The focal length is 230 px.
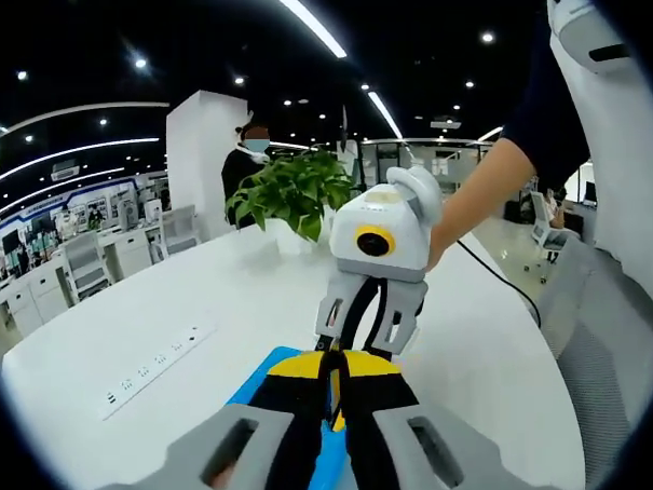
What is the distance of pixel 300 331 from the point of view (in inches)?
13.83

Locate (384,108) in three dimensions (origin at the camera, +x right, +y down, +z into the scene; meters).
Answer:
(1.225, -2.921, 4.117)

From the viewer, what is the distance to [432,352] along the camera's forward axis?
0.881 ft

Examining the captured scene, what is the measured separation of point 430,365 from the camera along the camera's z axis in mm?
247

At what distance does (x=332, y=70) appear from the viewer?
282.7 cm

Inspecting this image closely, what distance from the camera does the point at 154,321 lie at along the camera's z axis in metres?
0.368

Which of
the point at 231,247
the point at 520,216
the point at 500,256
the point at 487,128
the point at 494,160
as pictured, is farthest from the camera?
the point at 487,128

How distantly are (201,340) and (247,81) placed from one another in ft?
12.558

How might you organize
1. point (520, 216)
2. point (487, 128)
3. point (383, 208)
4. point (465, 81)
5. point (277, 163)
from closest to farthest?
point (383, 208)
point (277, 163)
point (465, 81)
point (520, 216)
point (487, 128)

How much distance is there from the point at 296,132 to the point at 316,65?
2377 millimetres

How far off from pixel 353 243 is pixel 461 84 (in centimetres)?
473.8

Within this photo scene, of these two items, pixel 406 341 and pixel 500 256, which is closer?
pixel 406 341

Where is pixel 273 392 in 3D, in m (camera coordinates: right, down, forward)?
(-0.019, 0.052, 0.066)

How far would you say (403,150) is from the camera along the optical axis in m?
5.233

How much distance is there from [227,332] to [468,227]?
1.308 ft

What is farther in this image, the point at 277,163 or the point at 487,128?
the point at 487,128

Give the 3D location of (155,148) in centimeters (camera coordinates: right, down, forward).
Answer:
(-403.7, -229.4, 389.2)

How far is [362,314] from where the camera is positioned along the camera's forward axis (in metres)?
0.183

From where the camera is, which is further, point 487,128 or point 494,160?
point 487,128

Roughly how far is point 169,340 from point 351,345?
1.155 ft

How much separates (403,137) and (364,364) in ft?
20.762

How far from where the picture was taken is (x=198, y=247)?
0.942m

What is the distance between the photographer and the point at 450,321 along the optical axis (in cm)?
32.7
